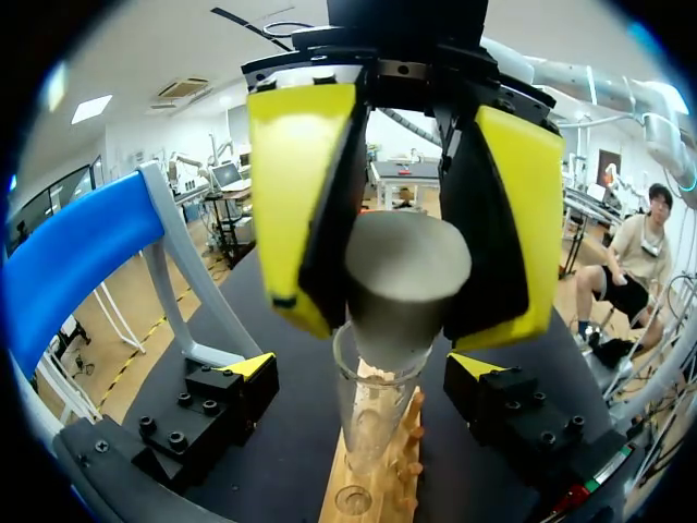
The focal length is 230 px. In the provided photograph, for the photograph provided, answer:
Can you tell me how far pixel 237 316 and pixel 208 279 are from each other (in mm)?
192

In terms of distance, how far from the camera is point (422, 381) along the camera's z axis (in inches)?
9.76

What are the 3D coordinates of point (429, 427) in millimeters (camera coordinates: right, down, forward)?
(74, 164, 196)

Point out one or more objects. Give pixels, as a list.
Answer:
- grey stopper [405, 278]

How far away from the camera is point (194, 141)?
359.8 cm

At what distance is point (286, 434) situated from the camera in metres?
0.19

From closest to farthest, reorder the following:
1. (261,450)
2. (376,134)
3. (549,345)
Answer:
(261,450)
(549,345)
(376,134)

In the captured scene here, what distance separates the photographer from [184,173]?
2.39 meters

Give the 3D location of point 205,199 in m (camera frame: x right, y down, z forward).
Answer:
(-1.287, -0.604, 1.549)

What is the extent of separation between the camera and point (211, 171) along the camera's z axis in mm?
1628

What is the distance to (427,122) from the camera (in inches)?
161.57

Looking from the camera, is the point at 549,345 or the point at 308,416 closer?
the point at 308,416

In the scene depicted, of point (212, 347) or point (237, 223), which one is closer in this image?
point (212, 347)

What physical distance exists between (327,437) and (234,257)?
2278 mm

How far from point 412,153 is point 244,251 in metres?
2.77

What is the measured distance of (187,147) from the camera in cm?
346.7

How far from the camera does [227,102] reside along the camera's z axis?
3.55 meters

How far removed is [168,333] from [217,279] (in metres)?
0.74
